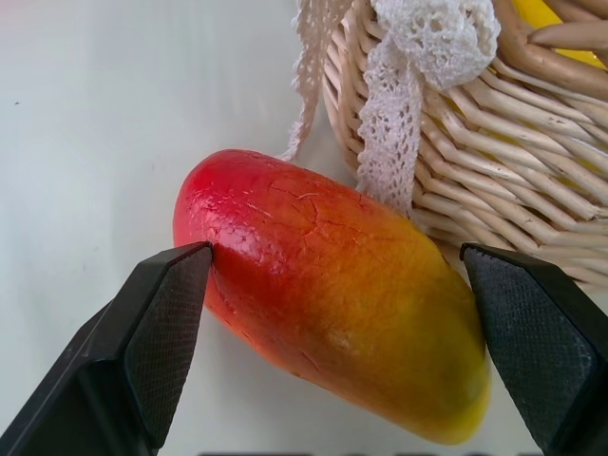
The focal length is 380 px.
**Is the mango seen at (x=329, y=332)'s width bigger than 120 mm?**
no

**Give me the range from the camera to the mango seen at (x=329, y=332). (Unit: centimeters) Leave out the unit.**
8.3

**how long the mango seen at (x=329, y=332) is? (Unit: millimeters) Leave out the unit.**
94

